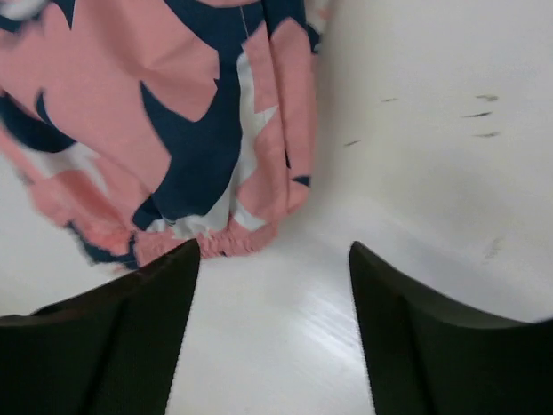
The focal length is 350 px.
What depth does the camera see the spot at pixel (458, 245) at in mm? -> 232
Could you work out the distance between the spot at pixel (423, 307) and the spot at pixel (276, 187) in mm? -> 120
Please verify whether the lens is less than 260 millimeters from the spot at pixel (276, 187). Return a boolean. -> true
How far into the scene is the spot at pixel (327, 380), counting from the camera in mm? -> 270
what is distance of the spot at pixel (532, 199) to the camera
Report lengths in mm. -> 218
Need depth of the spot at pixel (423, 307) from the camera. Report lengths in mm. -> 78
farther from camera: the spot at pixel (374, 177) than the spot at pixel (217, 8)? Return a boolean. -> true
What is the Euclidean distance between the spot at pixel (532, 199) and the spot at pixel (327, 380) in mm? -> 195
